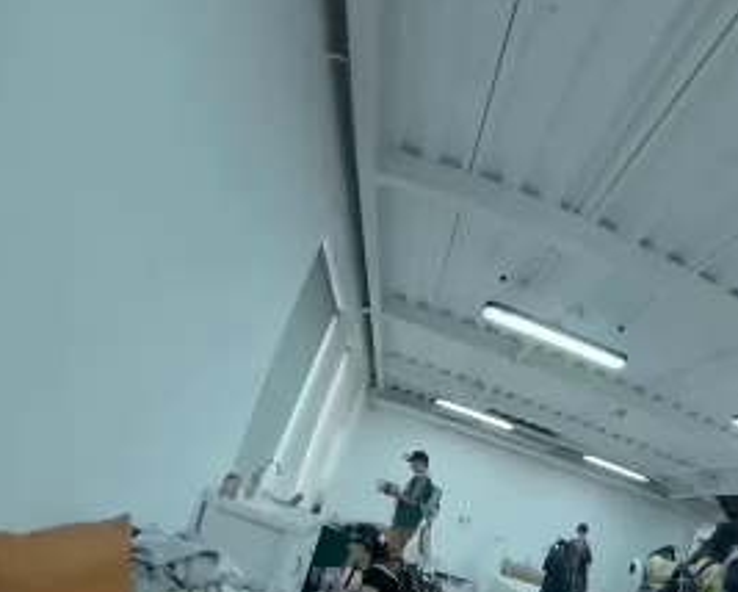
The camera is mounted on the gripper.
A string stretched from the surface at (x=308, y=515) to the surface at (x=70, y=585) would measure 5.5 feet.
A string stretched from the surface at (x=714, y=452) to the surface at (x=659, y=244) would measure 8.5 feet.
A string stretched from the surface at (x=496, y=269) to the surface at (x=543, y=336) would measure 2.0 feet.
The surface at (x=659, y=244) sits 7.4 feet from the camera.
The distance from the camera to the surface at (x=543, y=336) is 9.8 feet.
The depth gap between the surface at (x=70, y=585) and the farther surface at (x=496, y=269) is 8.0 feet.
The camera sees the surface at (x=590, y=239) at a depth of 7.7 feet.
